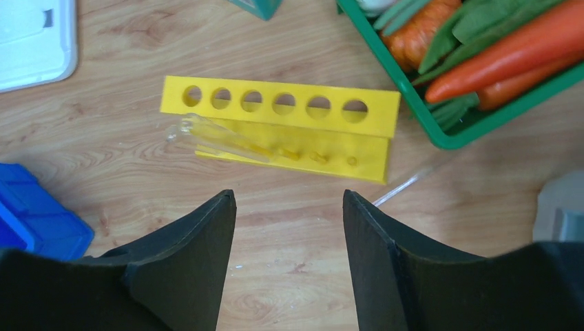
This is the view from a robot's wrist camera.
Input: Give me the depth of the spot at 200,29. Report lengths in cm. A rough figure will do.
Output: Approximately 40 cm.
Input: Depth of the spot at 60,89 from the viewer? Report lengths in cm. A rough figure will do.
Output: 45 cm or so.
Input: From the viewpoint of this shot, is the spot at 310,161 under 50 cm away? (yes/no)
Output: Yes.
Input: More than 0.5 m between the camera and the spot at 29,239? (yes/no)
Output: No.
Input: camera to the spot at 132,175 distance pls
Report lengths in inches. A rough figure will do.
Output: 16 in, roughly.
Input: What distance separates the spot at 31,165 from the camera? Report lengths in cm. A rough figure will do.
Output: Maybe 46 cm.
